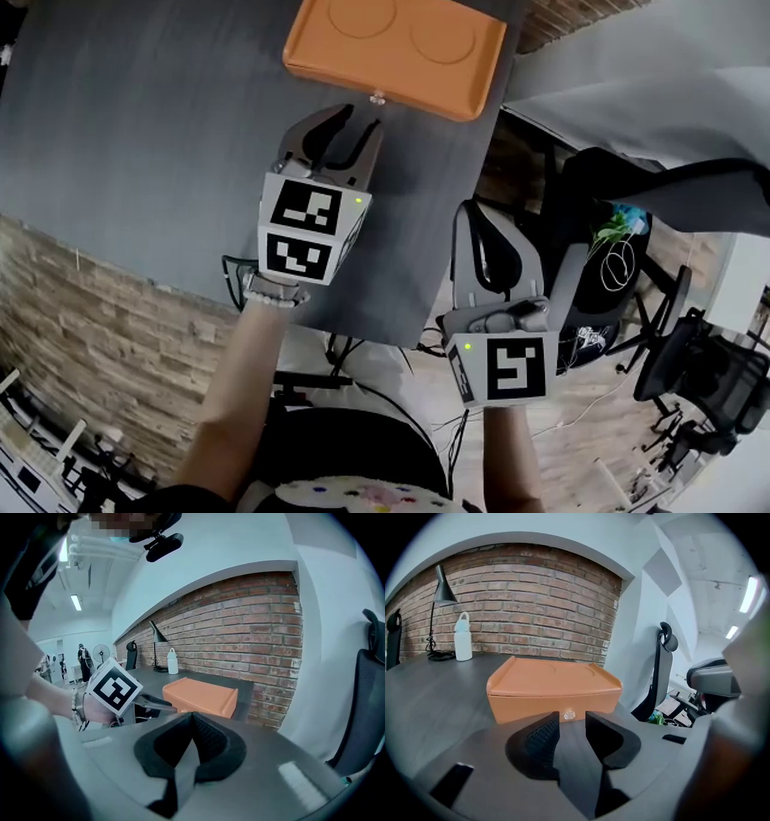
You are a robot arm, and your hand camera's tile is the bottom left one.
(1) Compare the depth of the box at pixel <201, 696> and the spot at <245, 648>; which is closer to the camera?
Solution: the box at pixel <201, 696>
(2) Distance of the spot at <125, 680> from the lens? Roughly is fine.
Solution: about 129mm
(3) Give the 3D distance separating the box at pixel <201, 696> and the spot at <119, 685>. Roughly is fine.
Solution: about 237mm
